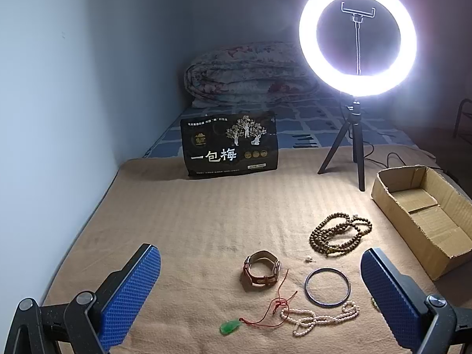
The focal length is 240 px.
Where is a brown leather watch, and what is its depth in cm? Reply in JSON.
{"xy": [263, 269], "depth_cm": 35.7}
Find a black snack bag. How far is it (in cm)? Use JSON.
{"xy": [229, 145], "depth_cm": 57.1}
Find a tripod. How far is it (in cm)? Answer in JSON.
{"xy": [357, 135], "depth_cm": 50.7}
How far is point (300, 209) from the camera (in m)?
0.475
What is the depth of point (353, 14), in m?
0.367
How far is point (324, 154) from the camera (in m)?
0.660
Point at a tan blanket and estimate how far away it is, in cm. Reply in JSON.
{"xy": [195, 214], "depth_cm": 47.8}
